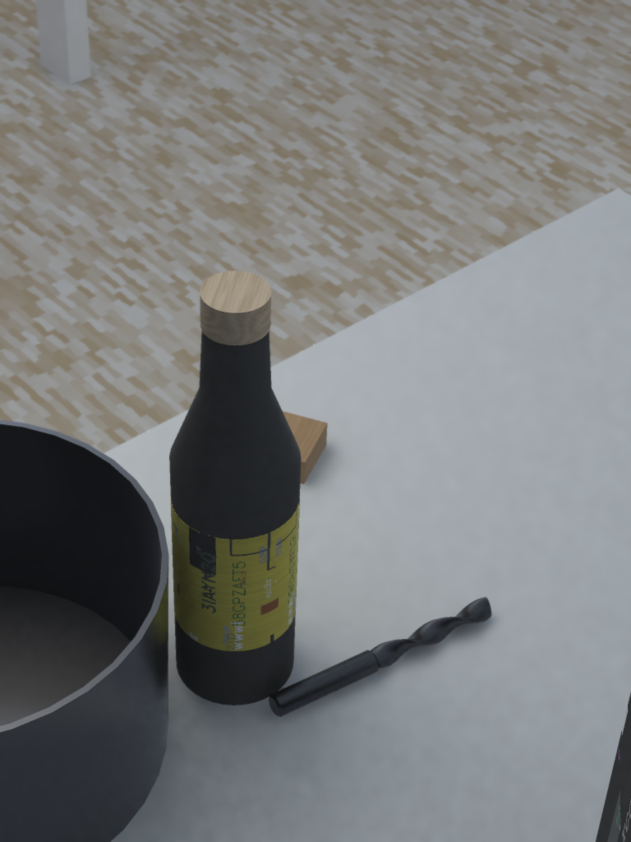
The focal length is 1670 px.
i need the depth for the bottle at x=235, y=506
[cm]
Around 74.1 centimetres.
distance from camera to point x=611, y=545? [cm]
That's 92.4 centimetres.
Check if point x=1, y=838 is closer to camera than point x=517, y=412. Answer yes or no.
yes
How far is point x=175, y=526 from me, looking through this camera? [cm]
About 77.3 centimetres.
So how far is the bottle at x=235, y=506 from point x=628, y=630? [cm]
About 25.1 centimetres, straight-line.
